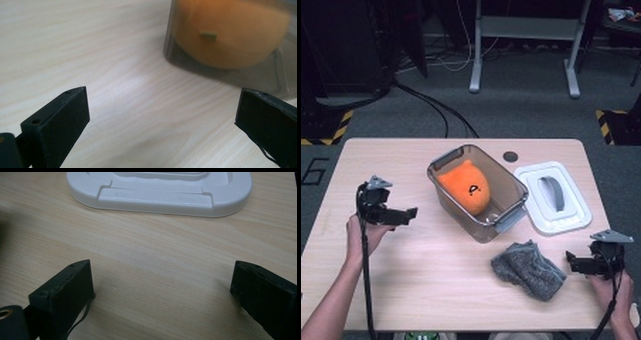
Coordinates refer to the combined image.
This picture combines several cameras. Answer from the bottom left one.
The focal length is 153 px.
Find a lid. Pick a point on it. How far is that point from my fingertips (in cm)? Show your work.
Where the fingertips would meet: pixel (160, 264), depth ≈ 11.2 cm
Lid: pixel (161, 191), depth ≈ 13.1 cm
Forward = object depth - fingertip depth = 13.1 - 11.2 = 1.9 cm
Right of the fingertips ≈ 0.3 cm
Down from the fingertips ≈ -6.2 cm
Total distance = sqrt(forward^2 + right^2 + down^2) = sqrt(1.9^2 + 0.3^2 + (-6.2)^2) = 6.5 cm
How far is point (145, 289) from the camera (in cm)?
9.9
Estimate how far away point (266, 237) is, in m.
0.119
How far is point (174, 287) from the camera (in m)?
0.100
